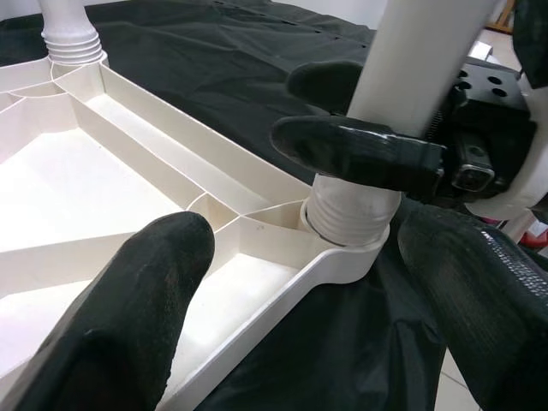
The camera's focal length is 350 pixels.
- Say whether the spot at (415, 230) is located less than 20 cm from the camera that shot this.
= yep
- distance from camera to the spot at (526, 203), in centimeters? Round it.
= 13
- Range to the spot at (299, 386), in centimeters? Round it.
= 17
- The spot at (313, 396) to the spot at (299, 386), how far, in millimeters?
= 8
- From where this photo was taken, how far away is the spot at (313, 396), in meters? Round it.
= 0.16
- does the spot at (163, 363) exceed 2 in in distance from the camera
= yep
